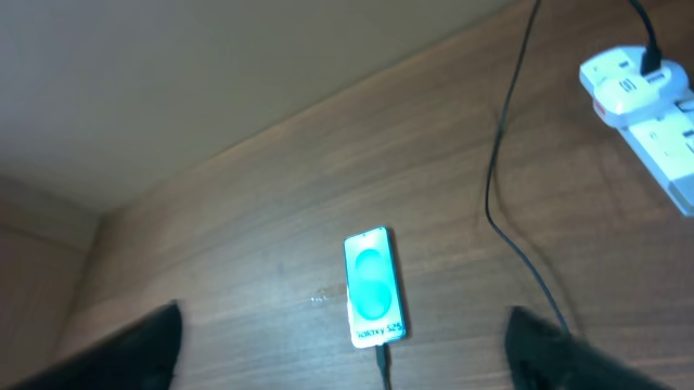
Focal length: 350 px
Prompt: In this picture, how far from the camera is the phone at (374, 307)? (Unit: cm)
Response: 43.5cm

